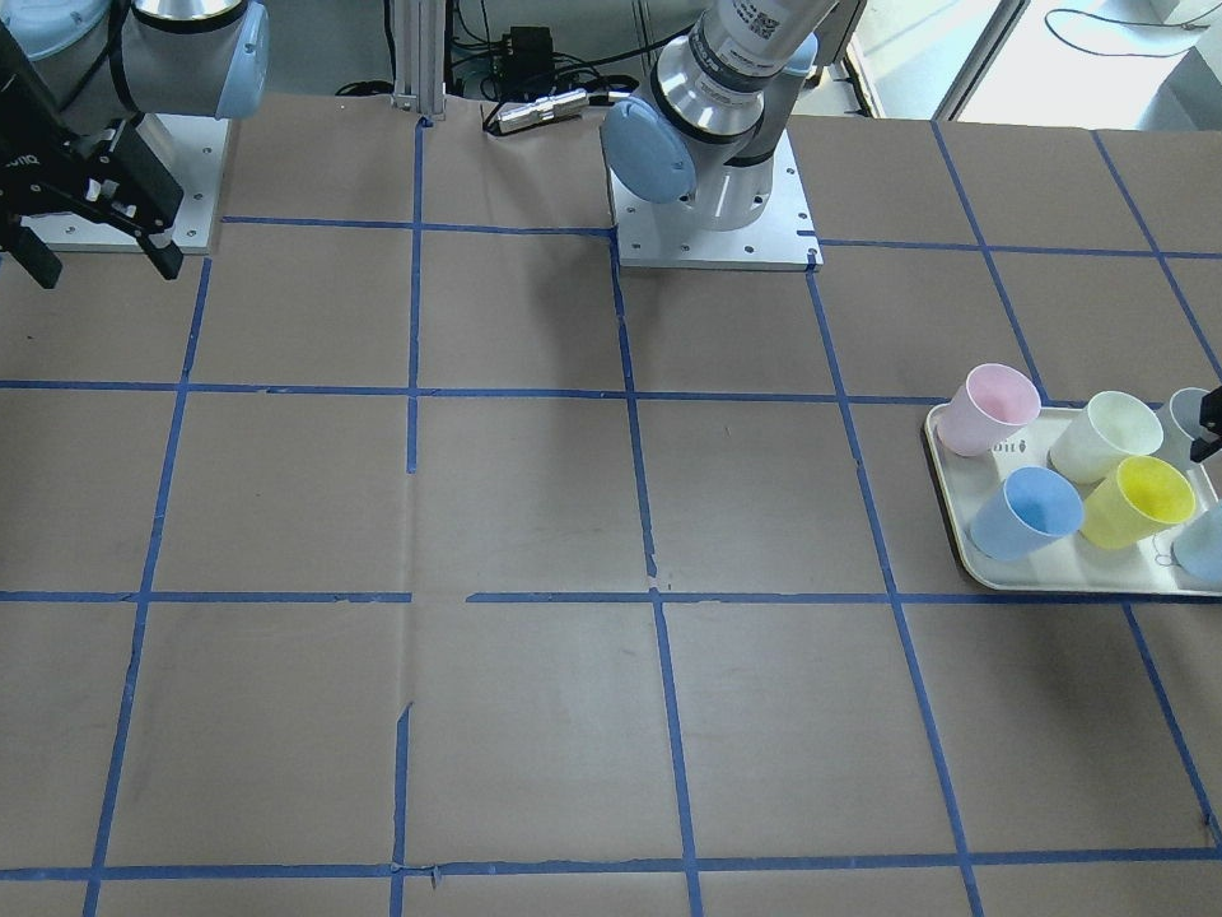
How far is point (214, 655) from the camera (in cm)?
82.0
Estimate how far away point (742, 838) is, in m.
0.757
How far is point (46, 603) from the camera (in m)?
0.833
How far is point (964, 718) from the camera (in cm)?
82.1
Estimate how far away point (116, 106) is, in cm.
95.4
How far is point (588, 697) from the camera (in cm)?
81.1
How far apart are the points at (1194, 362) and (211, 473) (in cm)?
112.9
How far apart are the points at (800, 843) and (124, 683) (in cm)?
60.8
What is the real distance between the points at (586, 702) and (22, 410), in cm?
65.7
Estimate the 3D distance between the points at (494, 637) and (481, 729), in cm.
8.5
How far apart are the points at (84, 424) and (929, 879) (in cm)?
90.5
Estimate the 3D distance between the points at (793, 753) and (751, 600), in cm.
14.6
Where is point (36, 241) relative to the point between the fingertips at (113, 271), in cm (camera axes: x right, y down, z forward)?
-4.6, -1.8, -0.9
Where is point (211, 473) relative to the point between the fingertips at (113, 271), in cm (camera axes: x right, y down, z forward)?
-3.6, 13.4, 33.0
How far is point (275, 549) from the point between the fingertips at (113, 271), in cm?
36.2
